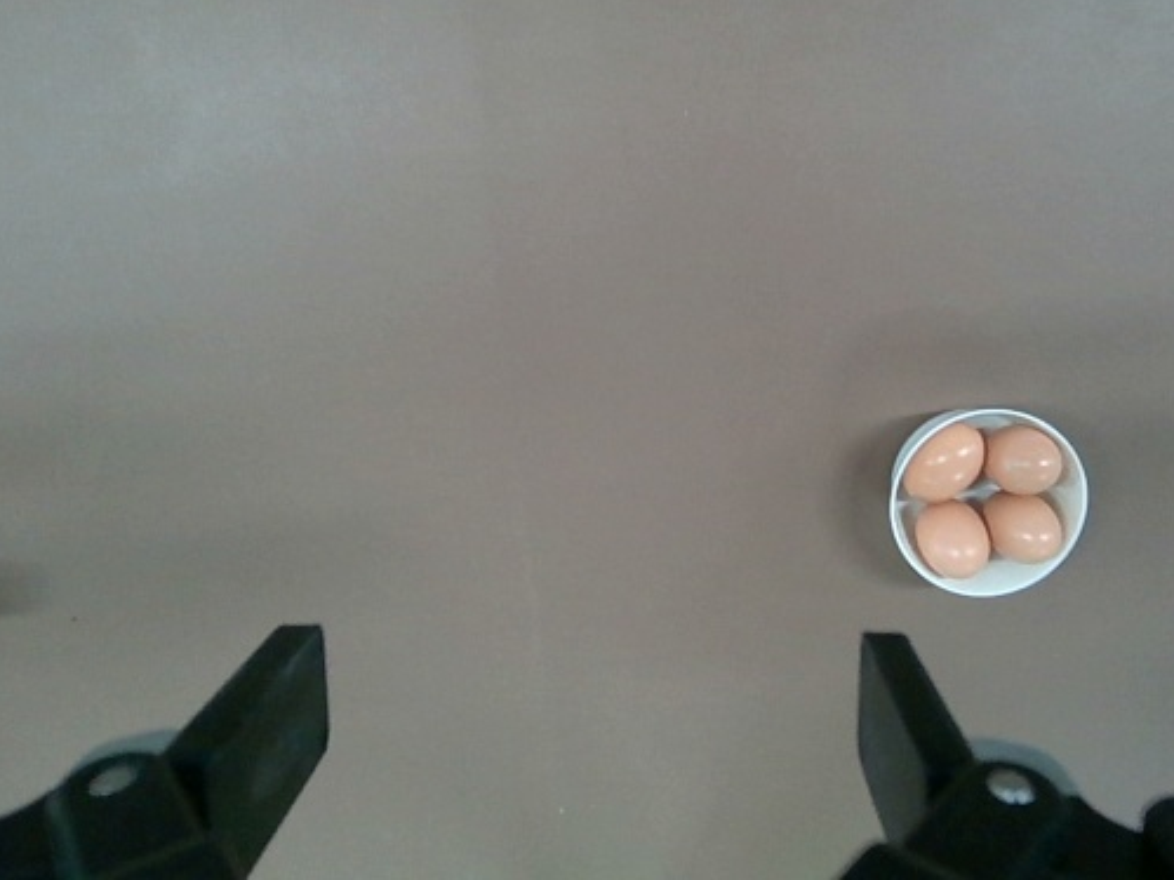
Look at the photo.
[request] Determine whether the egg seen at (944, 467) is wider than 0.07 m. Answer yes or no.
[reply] no
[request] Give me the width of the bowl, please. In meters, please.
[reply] 0.115 m
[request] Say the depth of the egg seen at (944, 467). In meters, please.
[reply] 0.542 m
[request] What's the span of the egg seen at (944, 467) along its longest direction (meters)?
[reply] 0.053 m
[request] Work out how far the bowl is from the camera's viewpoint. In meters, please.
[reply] 0.561 m
